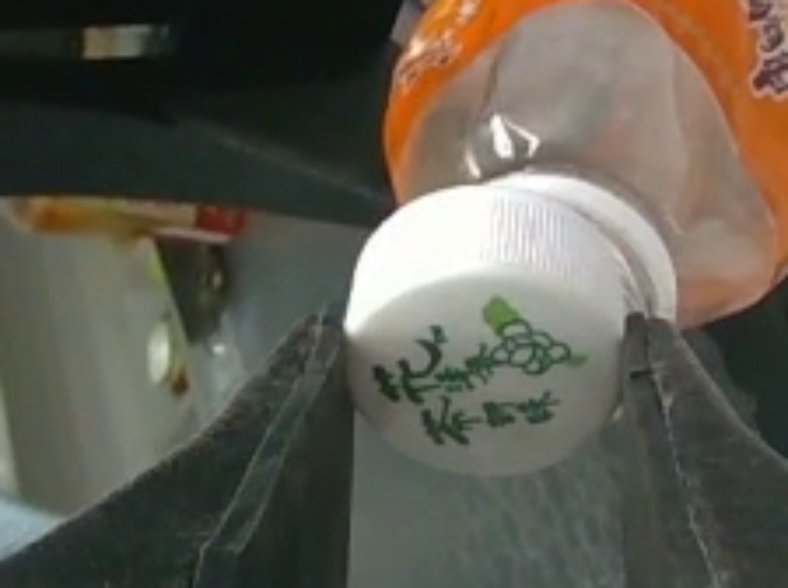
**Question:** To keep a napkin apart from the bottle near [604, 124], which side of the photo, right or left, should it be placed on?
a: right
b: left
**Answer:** b

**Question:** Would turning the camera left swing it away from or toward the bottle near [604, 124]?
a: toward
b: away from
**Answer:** b

